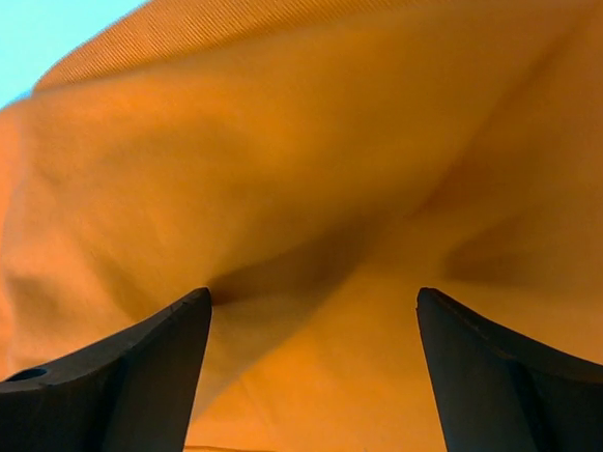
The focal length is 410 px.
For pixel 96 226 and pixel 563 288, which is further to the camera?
pixel 96 226

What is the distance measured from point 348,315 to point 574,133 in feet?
0.324

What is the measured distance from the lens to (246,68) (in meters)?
0.132

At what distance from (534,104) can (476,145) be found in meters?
0.019

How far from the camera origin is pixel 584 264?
12.8cm

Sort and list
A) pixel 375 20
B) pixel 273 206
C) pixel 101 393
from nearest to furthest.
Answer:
1. pixel 101 393
2. pixel 375 20
3. pixel 273 206

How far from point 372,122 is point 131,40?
0.090 metres

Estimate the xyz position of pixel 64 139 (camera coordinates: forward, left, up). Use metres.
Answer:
(0.161, 0.092, 0.034)

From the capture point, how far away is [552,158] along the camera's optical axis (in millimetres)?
119

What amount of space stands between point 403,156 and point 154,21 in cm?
9.5

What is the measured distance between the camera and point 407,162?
13.0 centimetres

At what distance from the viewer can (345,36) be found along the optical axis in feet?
0.394

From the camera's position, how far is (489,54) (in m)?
0.113

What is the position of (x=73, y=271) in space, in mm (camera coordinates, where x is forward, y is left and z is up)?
(171, 94, -19)

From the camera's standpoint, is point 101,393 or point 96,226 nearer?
point 101,393

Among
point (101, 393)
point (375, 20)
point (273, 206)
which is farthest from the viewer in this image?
point (273, 206)

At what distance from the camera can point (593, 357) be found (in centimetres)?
14.0

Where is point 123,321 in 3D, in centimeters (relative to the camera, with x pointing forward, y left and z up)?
(17.4, 7.5, -4.1)

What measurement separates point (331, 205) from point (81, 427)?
94mm

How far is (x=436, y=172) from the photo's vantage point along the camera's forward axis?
13.1 centimetres

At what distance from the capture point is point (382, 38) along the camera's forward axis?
11.8cm

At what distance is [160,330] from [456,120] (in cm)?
10.4
